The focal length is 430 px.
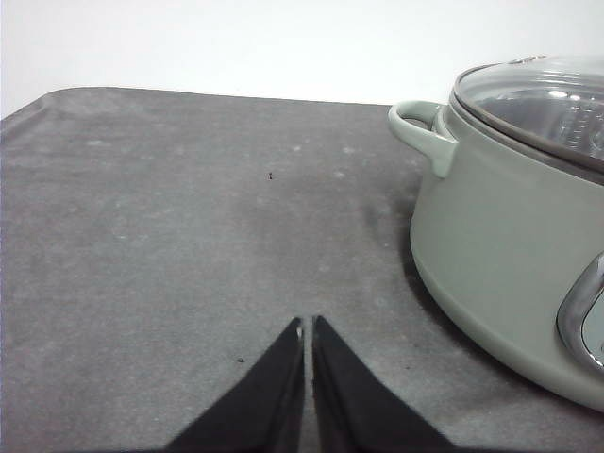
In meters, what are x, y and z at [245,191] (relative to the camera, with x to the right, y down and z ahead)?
(-0.070, -0.036, 0.439)

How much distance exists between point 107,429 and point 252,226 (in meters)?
0.202

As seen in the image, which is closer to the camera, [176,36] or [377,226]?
[377,226]

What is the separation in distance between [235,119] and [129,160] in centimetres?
19.0

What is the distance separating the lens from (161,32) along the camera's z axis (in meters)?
0.655

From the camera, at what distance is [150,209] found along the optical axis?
39.5 centimetres

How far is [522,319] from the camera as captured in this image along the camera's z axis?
225 mm

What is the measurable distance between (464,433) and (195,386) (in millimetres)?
148

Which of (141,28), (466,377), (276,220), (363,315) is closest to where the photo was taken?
(466,377)

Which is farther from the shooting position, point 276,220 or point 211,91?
point 211,91

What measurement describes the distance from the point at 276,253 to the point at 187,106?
398 mm

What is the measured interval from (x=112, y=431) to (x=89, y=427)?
12 mm

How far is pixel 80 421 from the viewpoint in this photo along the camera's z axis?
8.65 inches

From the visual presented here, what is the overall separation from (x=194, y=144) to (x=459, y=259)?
1.247 ft

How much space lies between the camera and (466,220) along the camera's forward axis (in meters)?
0.243

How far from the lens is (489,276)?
23.4 cm

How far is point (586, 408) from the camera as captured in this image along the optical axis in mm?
245

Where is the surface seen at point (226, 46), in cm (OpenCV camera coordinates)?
(-13.7, -27.9, 67.0)

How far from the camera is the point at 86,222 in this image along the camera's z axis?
1.216 feet

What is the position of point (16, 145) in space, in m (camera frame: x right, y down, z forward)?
(-0.338, -0.091, 0.488)

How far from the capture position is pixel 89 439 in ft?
0.696

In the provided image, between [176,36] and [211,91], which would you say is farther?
[211,91]

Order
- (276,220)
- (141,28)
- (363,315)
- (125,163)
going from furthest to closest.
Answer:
(141,28), (125,163), (276,220), (363,315)
